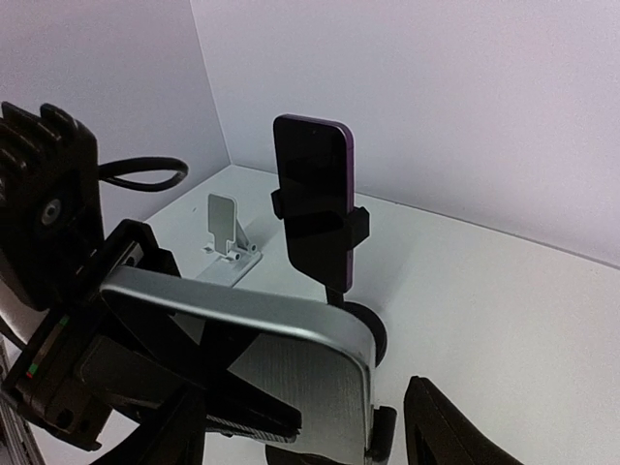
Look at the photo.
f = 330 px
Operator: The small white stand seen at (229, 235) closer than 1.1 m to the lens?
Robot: yes
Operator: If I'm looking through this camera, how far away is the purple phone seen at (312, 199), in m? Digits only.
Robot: 0.252
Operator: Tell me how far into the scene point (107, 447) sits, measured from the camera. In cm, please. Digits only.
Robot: 29.8
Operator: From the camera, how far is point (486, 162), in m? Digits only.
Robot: 0.478
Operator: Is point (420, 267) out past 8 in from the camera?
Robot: yes
